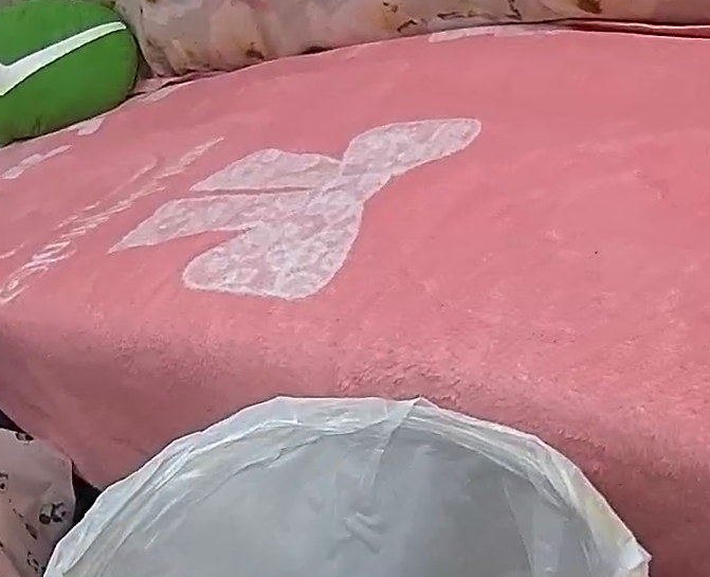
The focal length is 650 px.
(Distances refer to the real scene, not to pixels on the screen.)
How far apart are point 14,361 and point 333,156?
12.87 inches

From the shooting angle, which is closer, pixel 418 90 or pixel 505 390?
pixel 505 390

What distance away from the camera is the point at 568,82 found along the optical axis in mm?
585

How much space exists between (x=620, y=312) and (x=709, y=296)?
5.0 centimetres

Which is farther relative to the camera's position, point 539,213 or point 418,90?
point 418,90

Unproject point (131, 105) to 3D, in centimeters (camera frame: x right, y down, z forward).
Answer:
(-36.0, -32.9, 105.3)

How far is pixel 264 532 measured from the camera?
323 millimetres

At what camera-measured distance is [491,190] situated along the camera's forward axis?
0.424 metres

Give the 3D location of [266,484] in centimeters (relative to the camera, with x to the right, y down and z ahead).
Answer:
(-4.4, 9.7, 31.3)

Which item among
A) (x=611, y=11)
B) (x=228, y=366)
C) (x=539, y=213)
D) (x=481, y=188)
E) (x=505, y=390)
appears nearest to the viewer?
(x=505, y=390)

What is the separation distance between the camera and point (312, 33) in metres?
1.012

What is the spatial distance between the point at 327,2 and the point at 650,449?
0.886m

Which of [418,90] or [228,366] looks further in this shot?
[418,90]

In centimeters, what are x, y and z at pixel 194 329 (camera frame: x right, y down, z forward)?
(-9.2, 2.3, 37.0)

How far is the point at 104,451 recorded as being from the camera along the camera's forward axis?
19.97 inches

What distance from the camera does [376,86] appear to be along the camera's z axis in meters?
0.701

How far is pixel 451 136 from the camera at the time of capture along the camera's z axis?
520mm

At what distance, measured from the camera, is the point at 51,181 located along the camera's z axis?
2.471 ft

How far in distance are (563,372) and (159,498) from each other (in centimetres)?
19.3

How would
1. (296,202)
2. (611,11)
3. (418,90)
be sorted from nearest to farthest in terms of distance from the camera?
(296,202) < (418,90) < (611,11)

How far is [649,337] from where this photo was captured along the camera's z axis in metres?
0.275

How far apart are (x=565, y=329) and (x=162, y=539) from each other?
21.5cm

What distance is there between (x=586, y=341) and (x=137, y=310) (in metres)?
0.267
